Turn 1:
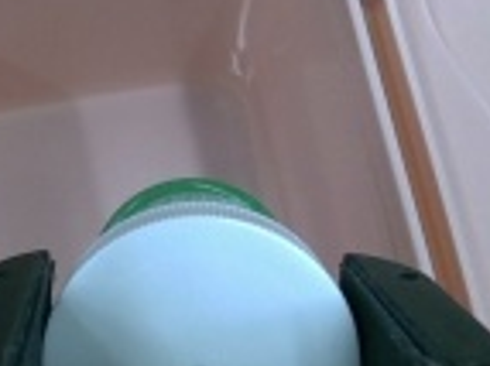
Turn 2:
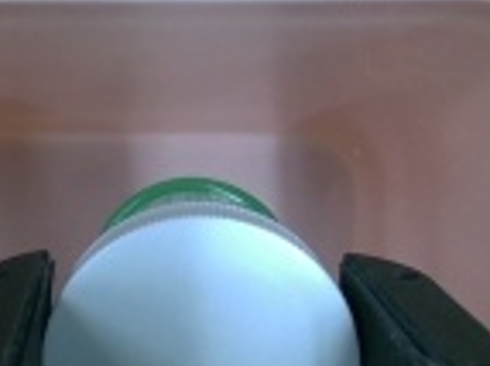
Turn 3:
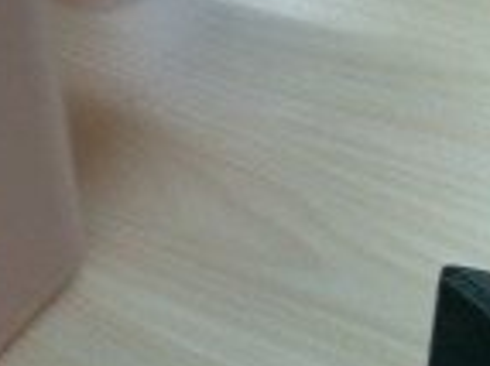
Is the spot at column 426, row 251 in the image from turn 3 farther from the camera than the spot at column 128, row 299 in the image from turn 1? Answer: yes
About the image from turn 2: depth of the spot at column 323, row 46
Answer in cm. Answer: 14.5
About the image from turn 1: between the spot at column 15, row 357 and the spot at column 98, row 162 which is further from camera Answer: spot at column 98, row 162
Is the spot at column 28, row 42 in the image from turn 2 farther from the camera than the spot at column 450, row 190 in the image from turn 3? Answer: no
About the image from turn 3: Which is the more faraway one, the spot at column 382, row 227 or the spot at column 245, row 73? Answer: spot at column 245, row 73
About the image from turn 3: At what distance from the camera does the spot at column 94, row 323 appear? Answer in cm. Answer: 22.8
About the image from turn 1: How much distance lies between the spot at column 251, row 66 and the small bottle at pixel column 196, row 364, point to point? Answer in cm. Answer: 24.4
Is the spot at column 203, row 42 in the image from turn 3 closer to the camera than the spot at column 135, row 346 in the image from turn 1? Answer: no
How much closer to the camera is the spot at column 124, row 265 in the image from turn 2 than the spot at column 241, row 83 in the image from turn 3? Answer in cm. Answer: 22.9
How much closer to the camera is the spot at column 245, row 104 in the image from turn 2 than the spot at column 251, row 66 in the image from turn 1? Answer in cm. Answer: 11.9
